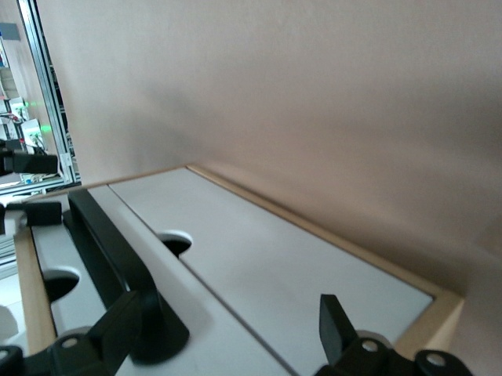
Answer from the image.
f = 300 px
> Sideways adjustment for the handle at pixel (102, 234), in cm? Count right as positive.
-9.8
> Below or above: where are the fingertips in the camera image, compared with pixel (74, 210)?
below
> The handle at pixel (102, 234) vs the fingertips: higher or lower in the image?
higher
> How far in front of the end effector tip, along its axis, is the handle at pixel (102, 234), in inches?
2.3
